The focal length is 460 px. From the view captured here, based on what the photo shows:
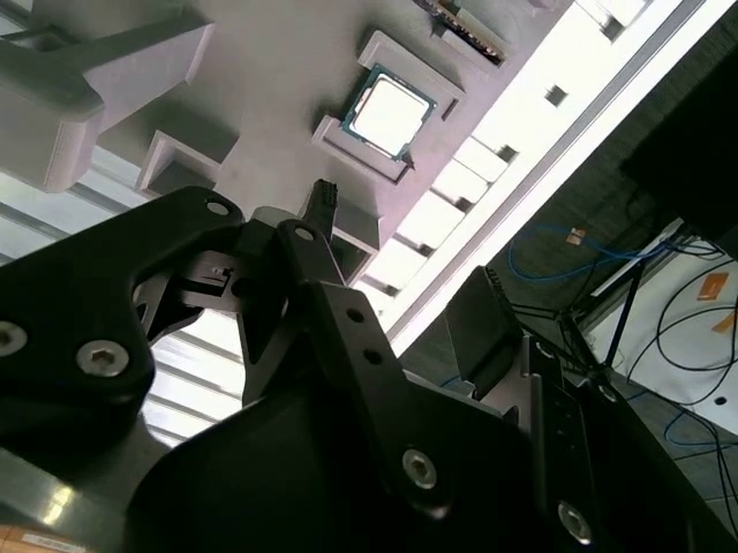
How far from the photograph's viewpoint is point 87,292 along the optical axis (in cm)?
7.0

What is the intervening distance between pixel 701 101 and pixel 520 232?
0.50 m

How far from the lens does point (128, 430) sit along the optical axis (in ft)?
0.21

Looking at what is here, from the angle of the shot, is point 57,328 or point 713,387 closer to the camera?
point 57,328

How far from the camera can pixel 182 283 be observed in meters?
0.10

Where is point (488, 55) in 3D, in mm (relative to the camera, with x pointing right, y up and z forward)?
(57, 104, 216)

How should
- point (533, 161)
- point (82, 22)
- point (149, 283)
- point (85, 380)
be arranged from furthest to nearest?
point (533, 161) > point (82, 22) > point (149, 283) > point (85, 380)

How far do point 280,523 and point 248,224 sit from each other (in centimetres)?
7.4

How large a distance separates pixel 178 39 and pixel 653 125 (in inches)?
48.63

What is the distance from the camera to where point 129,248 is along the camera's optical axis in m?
0.08

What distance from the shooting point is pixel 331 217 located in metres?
0.13

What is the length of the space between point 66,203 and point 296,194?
0.478 ft

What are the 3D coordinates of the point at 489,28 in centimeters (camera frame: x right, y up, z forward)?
(6.0, 12.2, 22.5)

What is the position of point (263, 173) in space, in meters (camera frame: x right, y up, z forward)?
(-0.061, 0.059, 0.266)

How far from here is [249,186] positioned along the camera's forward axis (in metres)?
0.27

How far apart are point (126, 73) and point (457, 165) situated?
7.15 inches

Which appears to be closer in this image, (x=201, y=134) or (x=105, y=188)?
(x=201, y=134)

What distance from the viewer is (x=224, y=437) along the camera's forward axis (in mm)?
64

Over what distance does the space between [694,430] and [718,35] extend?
58.49 inches

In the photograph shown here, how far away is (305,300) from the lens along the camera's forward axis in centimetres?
9.3

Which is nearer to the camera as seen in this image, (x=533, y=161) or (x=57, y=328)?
(x=57, y=328)

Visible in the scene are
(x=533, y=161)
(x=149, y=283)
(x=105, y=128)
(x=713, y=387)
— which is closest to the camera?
(x=149, y=283)

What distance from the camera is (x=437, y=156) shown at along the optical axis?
26.3 centimetres
